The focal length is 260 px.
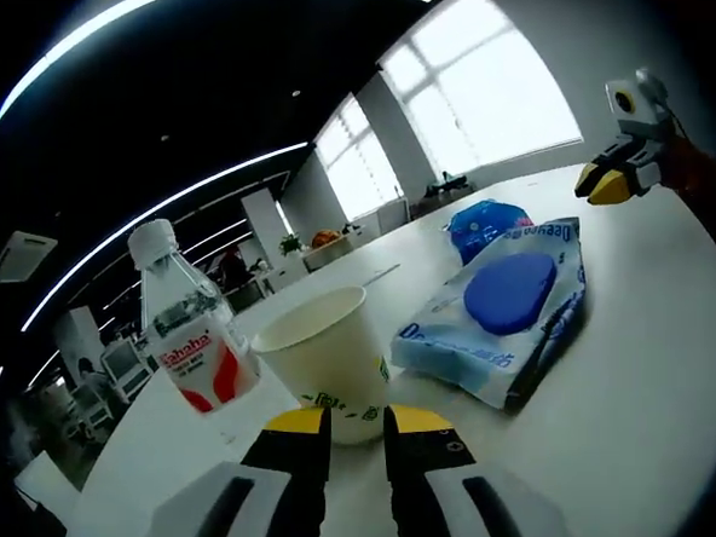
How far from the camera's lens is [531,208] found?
53.0 cm

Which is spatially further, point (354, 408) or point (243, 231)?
point (243, 231)

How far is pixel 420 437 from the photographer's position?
73mm

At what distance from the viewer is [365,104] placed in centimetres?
321.4

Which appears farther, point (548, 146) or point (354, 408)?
point (548, 146)

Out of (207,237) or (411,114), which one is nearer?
(411,114)

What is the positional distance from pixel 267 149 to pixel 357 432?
15.454ft

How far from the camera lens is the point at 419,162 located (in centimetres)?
302.7

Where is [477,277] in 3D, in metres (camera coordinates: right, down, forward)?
(0.118, 0.008, 0.235)

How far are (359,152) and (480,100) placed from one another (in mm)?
2302

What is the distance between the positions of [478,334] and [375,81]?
3.759 metres

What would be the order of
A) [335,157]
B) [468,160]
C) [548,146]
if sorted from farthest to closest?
[335,157]
[468,160]
[548,146]

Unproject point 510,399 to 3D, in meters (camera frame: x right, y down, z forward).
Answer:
(0.088, 0.074, 0.114)

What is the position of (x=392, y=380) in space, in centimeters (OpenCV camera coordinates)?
(2.7, 8.9, 18.9)

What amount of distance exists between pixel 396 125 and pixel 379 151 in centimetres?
61.6

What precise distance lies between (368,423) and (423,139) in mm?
3329

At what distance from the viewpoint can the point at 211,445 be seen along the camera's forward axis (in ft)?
0.578

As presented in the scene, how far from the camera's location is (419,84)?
243.3 centimetres

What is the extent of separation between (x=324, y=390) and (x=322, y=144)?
5188mm

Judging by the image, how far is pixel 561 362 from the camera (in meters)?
0.114

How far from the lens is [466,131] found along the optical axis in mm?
2313

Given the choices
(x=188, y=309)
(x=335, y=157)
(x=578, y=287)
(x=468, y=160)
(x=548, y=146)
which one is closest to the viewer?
(x=188, y=309)

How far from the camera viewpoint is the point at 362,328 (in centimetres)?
13.3
